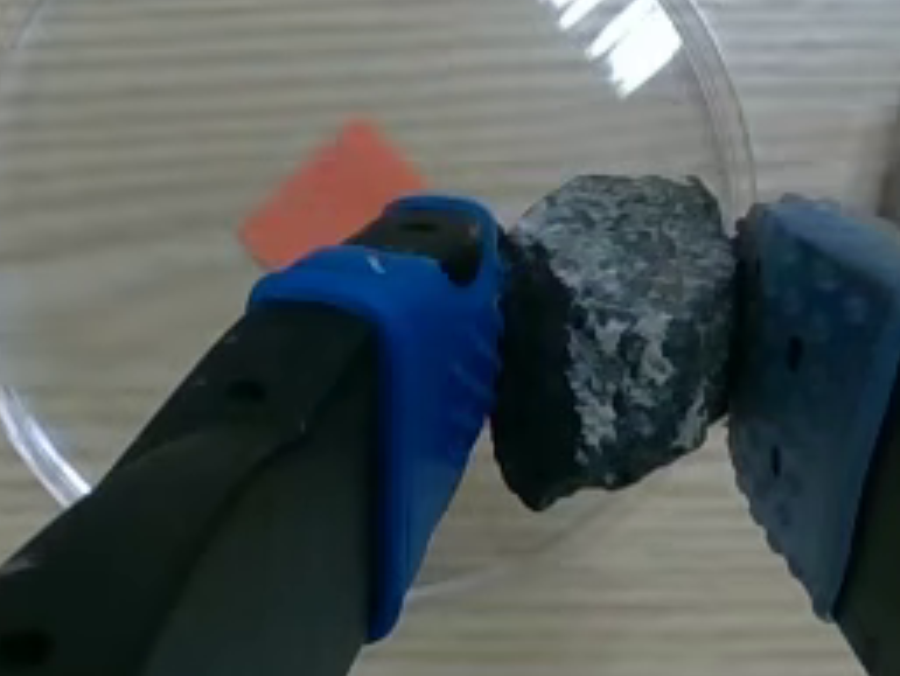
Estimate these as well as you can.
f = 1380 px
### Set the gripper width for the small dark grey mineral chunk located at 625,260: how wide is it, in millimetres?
Around 22 millimetres, I'd say.

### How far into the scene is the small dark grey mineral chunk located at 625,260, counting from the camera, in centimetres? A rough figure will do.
Approximately 14 centimetres.

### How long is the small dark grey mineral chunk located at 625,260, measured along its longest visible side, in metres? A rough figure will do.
Looks like 0.03 metres.

